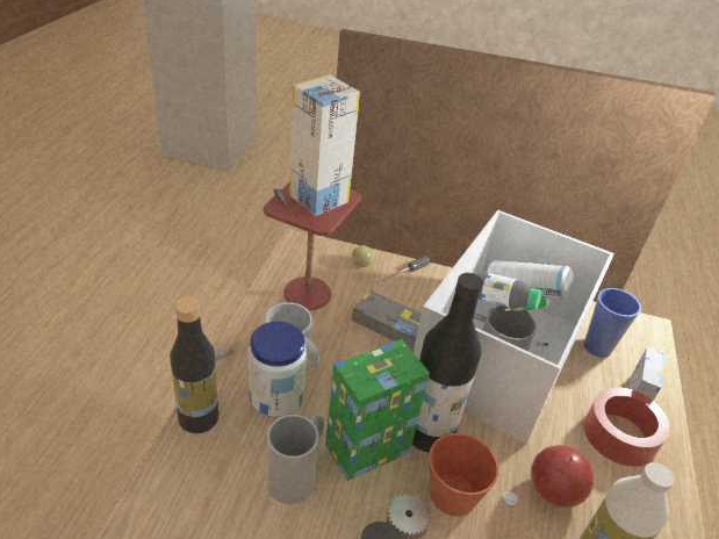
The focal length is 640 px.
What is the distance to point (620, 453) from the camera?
37.66 inches

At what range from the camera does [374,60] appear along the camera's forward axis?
143.3 centimetres

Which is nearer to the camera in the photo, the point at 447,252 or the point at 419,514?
the point at 419,514

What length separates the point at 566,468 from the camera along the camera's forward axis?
867 mm

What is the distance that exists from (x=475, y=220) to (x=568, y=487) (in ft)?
2.84

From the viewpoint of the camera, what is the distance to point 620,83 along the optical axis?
1.33m

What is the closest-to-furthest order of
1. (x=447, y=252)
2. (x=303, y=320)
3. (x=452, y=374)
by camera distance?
(x=452, y=374) → (x=303, y=320) → (x=447, y=252)

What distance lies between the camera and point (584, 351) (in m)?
1.14

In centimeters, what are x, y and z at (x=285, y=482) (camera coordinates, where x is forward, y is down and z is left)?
(82.9, 27.4, 9.6)

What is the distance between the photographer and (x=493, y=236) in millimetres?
1170

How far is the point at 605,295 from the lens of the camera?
3.631 feet

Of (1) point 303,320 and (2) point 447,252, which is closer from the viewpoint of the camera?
(1) point 303,320

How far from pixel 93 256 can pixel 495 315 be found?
1.58 m

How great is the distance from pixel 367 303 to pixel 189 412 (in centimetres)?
37.2

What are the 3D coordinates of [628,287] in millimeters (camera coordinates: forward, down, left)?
(2329, 63, -946)

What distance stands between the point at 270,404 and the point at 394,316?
282 mm

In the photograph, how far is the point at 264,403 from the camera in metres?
0.94
